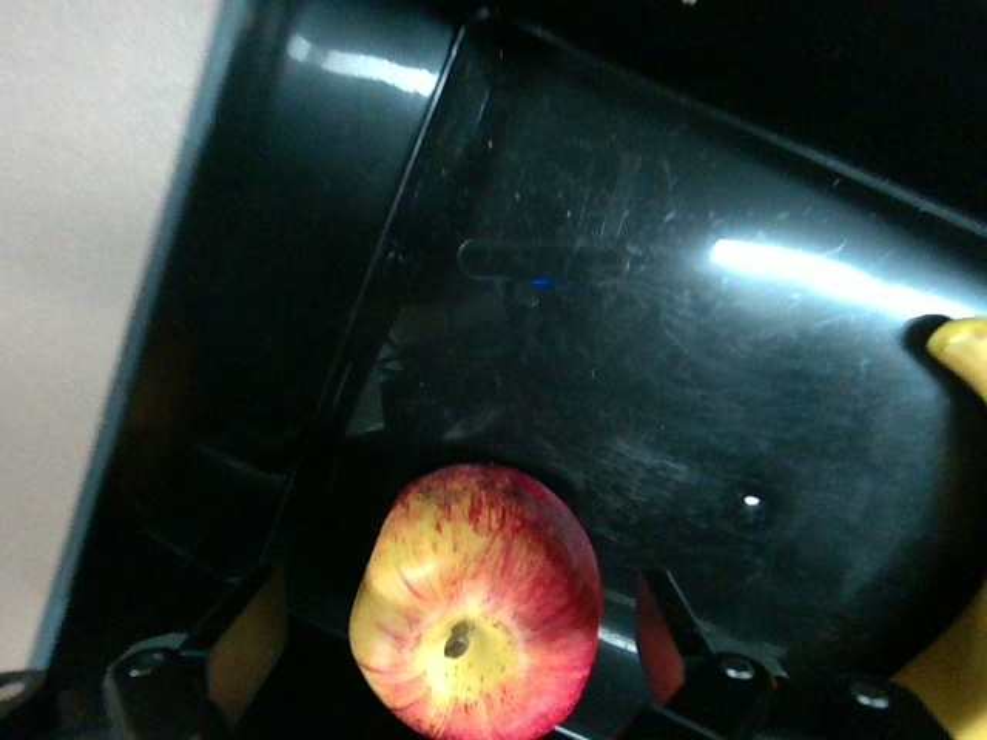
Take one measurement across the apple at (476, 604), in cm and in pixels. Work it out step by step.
Actual size ≈ 6.3 cm
Opposite edges: (367, 566), (597, 647)
Size in the image = √((597 − 367)² + (647 − 566)²) = 244 px
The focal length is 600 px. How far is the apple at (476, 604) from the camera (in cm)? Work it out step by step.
Depth = focal length × actual size / size in the image = 600 × 6.3 / 244 = 15.5 cm
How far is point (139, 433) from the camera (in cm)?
11.5
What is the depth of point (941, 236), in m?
0.180
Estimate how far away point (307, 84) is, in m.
0.116
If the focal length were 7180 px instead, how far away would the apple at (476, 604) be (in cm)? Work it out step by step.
Depth = focal length × actual size / size in the image = 7180 × 6.3 / 244 = 185.4 cm
